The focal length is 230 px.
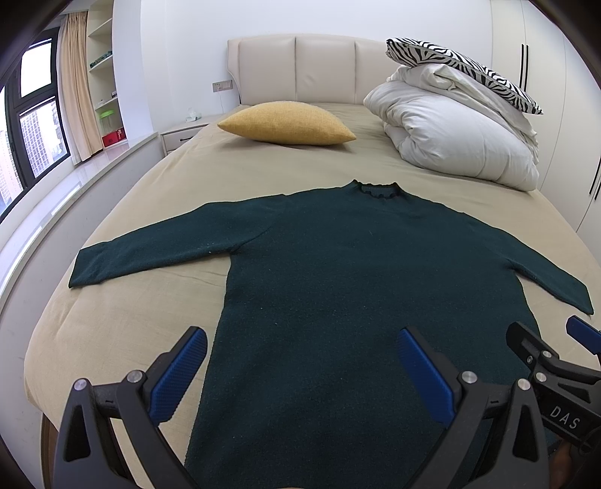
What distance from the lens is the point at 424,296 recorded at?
0.26m

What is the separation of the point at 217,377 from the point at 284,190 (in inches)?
13.84

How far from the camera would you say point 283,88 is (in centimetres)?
133.6

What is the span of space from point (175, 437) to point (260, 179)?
1.567ft

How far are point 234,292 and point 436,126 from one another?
0.62 m

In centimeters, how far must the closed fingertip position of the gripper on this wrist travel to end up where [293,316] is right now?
11.4

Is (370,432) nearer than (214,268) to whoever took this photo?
Yes

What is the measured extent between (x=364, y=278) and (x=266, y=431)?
206 mm

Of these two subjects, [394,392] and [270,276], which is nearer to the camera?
[394,392]

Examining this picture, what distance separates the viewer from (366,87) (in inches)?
50.41

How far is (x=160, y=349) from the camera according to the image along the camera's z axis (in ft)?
0.67

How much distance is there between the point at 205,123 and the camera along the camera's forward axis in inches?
51.97

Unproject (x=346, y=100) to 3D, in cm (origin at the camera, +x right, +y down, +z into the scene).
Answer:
(34.0, -116.1, 137.1)

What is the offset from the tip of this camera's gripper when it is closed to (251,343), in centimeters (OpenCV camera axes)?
(-5.0, 5.1, 8.8)

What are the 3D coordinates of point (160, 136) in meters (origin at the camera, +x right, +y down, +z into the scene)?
(-1.088, -0.948, 1.346)

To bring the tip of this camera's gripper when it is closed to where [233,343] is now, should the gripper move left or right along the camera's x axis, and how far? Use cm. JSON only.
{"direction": "left", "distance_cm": 6.9}

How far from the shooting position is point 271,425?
0.520 ft

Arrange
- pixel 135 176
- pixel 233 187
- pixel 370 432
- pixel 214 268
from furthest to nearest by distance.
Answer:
pixel 135 176, pixel 233 187, pixel 214 268, pixel 370 432

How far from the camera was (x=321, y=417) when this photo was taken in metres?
0.16

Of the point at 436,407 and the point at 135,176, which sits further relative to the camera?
the point at 135,176

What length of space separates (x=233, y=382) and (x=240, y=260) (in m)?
0.16

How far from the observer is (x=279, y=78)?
128.2 centimetres

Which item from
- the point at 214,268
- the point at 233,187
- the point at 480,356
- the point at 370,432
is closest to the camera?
the point at 370,432

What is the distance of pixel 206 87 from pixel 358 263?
198.3 centimetres

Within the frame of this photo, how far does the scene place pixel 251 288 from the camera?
0.27 meters

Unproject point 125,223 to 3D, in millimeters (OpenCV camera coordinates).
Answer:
(-374, -75, 381)

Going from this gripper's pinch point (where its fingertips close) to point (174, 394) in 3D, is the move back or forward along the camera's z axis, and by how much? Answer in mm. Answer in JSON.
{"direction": "back", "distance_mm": 60}
